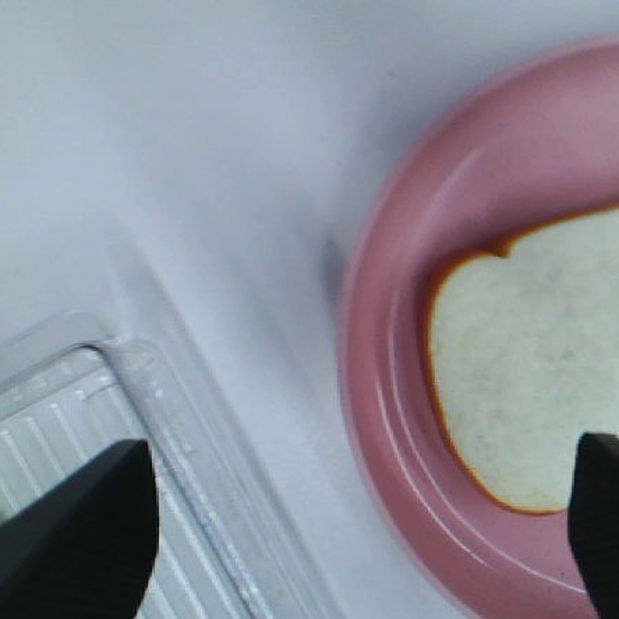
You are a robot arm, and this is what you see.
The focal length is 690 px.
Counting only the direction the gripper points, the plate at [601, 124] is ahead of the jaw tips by 14.6 centimeters.
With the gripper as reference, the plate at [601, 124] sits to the right.
